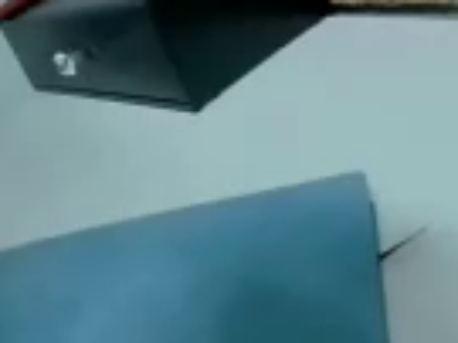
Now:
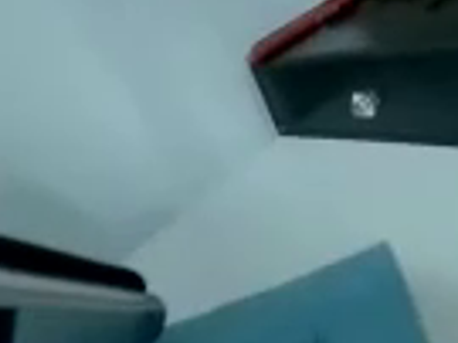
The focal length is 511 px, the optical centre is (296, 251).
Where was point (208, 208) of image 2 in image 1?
out of view
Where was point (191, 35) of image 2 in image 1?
out of view
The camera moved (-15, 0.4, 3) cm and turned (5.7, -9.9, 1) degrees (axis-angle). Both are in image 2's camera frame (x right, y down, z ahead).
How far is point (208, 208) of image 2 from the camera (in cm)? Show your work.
In image 1: out of view, so can't triangulate
Depth by eye ≈ 39.4 cm
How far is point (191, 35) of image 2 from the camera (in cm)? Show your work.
In image 1: out of view, so can't triangulate
Depth by eye ≈ 41.1 cm
